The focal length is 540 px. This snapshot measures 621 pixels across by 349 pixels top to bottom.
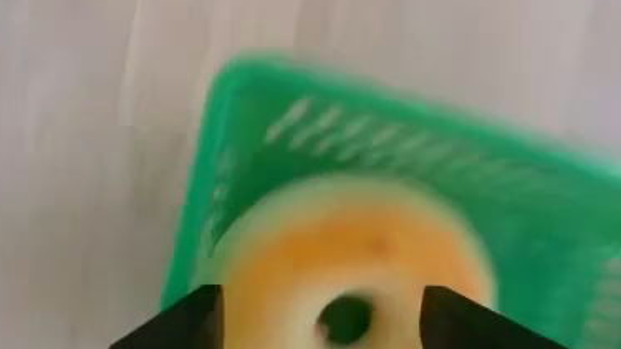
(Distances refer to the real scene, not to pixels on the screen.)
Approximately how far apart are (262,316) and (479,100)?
0.111m

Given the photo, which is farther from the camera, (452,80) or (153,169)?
(452,80)

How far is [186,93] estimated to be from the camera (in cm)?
16.1

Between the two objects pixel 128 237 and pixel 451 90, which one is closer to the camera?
pixel 128 237

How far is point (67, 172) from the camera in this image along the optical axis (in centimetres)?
15.3

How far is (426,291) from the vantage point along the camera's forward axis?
10.6 centimetres

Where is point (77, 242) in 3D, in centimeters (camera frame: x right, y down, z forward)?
(-7.0, 2.0, 15.4)

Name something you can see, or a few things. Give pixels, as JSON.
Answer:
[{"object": "orange donut", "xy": [341, 346]}, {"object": "basket", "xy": [598, 295]}]

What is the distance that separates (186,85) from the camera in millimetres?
160

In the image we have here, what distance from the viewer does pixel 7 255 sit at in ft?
0.490

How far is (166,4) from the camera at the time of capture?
158 mm

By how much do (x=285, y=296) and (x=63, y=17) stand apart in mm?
102

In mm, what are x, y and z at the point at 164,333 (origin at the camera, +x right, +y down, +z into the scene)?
(-22, 24, 78)

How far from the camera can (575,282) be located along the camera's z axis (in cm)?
18.3

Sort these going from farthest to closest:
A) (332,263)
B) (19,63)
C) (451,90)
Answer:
(451,90)
(19,63)
(332,263)

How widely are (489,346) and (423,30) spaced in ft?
0.404

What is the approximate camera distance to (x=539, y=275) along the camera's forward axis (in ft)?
0.595
